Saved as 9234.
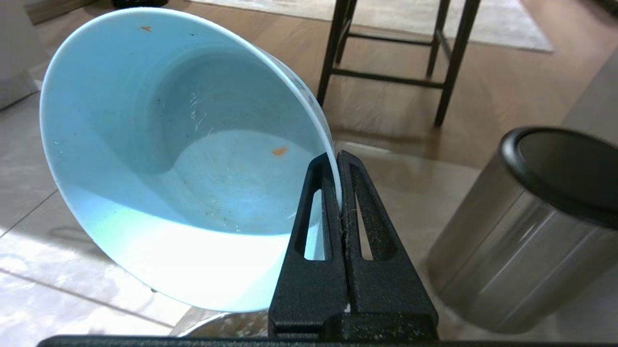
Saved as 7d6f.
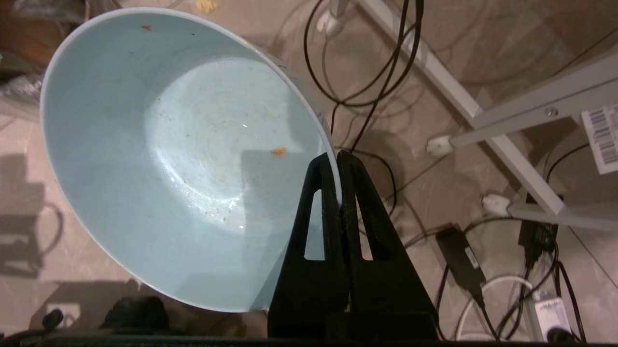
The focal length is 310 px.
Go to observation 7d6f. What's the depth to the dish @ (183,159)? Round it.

16 centimetres

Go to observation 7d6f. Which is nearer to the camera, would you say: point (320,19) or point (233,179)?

point (233,179)

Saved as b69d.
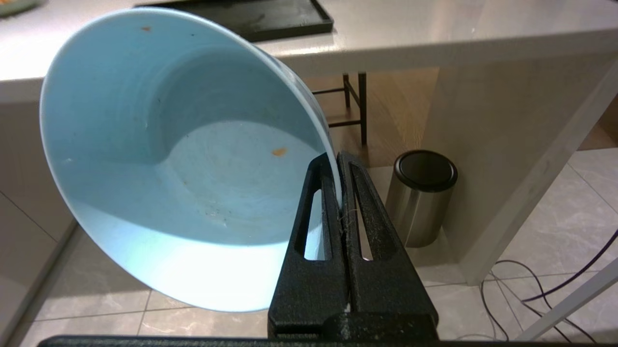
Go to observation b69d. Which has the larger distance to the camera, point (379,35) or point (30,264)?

point (30,264)

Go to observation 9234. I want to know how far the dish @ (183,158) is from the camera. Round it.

17 centimetres

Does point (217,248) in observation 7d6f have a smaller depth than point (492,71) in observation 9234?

yes

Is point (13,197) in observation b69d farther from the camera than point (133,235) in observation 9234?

yes

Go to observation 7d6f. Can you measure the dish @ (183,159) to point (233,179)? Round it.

3 centimetres

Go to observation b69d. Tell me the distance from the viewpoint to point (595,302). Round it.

101 centimetres

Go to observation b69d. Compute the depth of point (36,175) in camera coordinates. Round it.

109 centimetres

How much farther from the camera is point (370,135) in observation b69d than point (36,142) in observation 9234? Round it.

79 centimetres

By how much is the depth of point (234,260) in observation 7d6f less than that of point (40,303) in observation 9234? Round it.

41 centimetres

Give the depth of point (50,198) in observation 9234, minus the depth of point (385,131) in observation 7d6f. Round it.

11 centimetres

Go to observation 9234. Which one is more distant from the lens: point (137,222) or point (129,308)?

point (129,308)

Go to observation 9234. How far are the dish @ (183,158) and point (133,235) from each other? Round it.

5 centimetres

